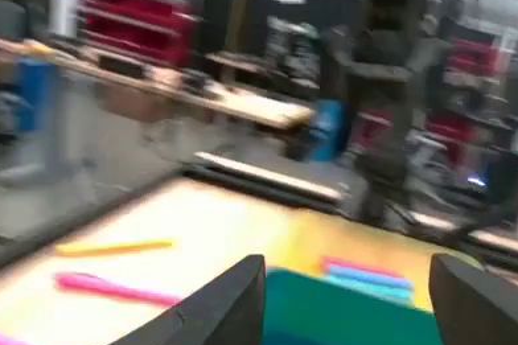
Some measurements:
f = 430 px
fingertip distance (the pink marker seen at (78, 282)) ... 41.8 cm.
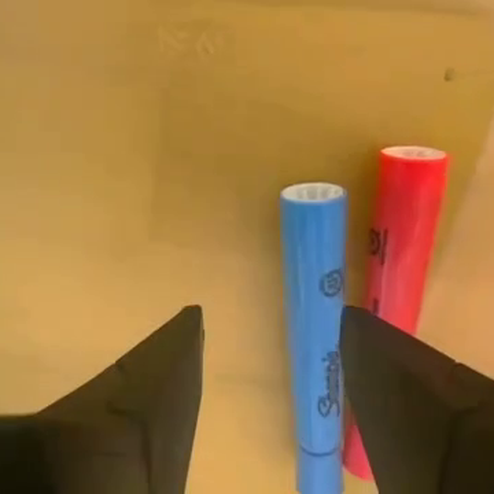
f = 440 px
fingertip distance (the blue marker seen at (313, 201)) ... 3.4 cm.
